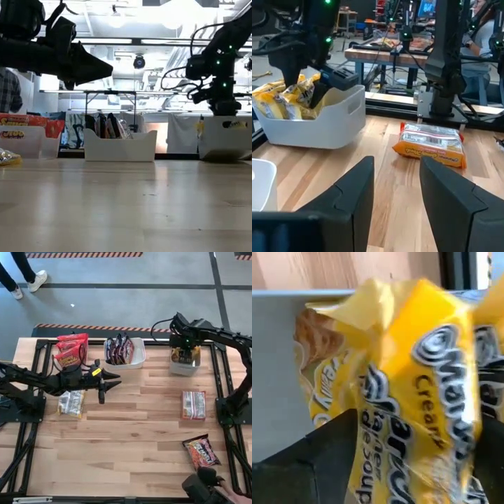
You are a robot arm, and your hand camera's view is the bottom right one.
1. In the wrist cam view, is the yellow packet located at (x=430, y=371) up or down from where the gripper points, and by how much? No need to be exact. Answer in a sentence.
Jog 3cm up.
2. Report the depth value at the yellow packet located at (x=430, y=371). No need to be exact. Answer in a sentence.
It's about 7cm away.
